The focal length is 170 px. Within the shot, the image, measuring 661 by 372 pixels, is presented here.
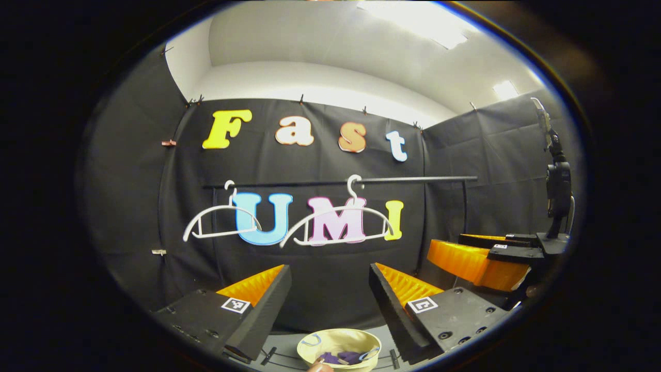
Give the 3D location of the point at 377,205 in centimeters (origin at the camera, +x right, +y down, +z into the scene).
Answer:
(30.2, 12.9, 99.9)

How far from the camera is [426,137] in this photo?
48.27 inches

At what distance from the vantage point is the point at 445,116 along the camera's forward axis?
7.047ft

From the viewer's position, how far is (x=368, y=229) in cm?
92.7

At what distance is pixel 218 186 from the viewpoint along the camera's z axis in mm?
483

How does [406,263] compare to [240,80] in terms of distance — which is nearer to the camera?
[406,263]

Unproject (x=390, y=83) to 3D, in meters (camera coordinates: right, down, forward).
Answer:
(0.963, -1.887, 2.006)

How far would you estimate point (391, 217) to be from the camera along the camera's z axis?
3.295 feet

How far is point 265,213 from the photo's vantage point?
2.635 ft

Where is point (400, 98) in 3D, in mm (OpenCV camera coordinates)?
(1042, -1484, 1941)

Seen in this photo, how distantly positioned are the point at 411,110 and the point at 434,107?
0.740m

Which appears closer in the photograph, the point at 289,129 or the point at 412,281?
the point at 412,281

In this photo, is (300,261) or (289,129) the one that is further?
(289,129)

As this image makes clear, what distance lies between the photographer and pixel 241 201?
0.778 metres

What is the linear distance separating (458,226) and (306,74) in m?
2.517

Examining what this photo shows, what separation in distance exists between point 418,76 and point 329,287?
3.078 m

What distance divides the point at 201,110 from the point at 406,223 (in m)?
1.748

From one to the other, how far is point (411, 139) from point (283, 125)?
101.1cm

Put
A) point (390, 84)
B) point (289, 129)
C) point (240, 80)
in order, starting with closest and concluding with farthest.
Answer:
point (289, 129) < point (240, 80) < point (390, 84)

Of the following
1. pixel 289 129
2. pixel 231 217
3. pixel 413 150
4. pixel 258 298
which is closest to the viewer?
pixel 258 298

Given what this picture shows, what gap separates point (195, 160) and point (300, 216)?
74.9 centimetres

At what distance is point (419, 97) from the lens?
2087 mm

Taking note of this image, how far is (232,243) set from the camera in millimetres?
719
